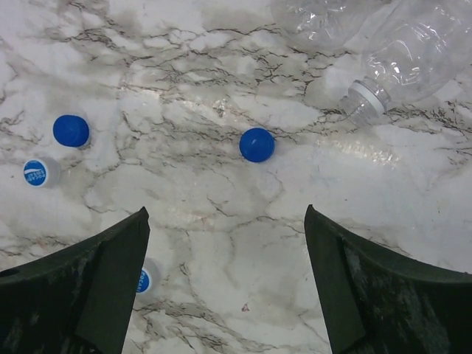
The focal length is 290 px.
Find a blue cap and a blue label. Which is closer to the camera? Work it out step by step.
Blue cap: pixel (256, 143), depth: about 24.2 cm
Blue label: pixel (35, 172), depth: about 27.3 cm
Depths: 24.2 < 27.3
Answer: blue cap
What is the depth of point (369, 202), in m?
0.248
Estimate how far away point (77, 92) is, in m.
0.276
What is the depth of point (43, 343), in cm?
7.0
